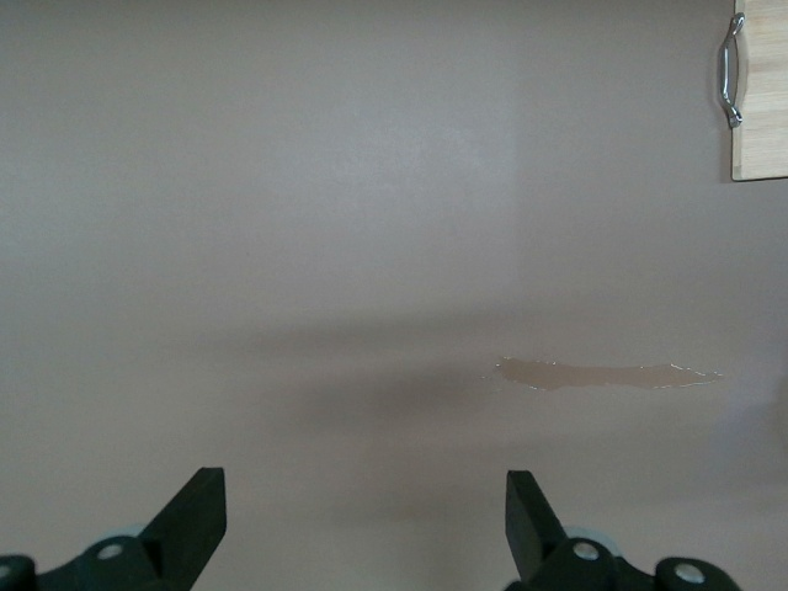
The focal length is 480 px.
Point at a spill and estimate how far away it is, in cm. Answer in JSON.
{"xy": [537, 374], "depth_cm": 58.7}
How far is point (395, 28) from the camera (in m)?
0.523
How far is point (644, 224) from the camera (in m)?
0.559
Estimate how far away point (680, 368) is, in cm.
58.7
